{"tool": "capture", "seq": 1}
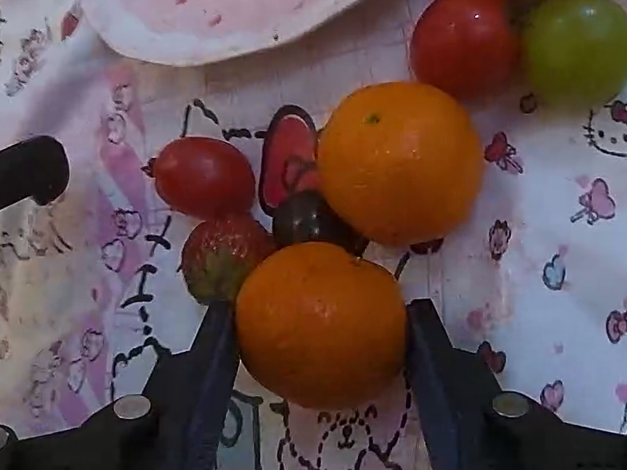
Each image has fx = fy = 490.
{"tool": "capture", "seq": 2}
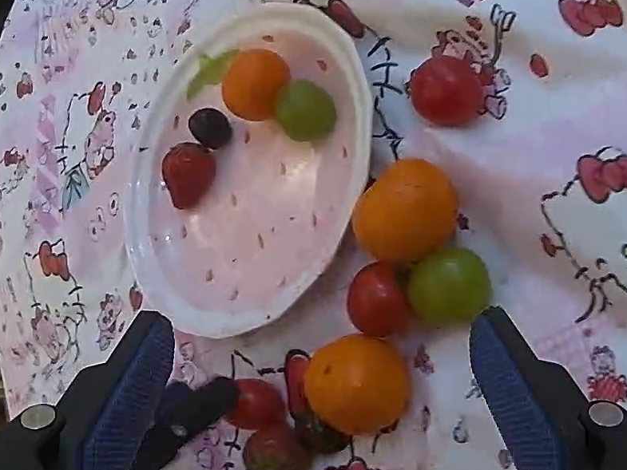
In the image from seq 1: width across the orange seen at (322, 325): 4 cm.
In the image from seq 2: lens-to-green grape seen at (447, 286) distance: 18 cm.
